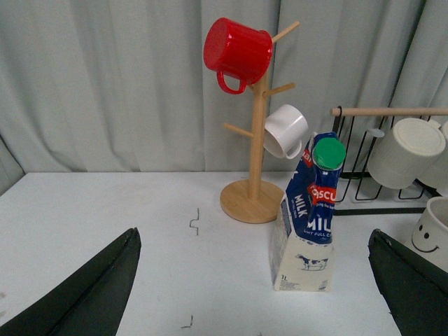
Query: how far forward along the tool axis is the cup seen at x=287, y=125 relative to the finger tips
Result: 35.0 centimetres more.
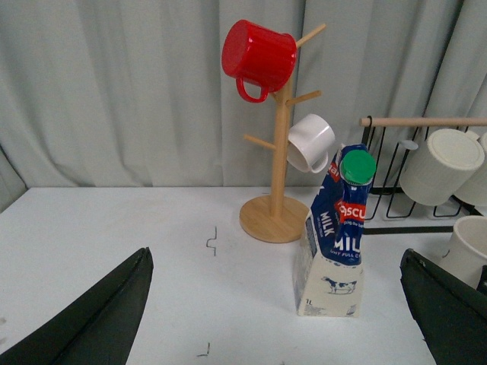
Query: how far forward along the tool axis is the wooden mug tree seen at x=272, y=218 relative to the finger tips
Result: 34.0 centimetres more.
